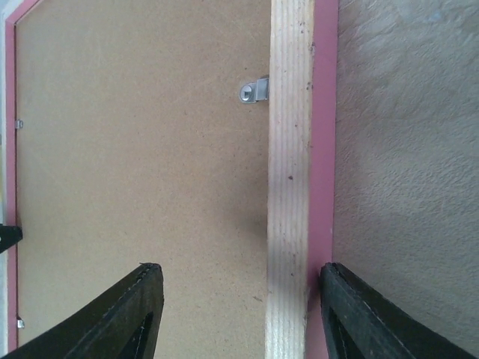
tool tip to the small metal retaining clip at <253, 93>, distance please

Roughly 6.7 cm.

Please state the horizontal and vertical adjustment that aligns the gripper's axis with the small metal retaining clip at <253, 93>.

Right: 0.4 cm, then up: 5.2 cm.

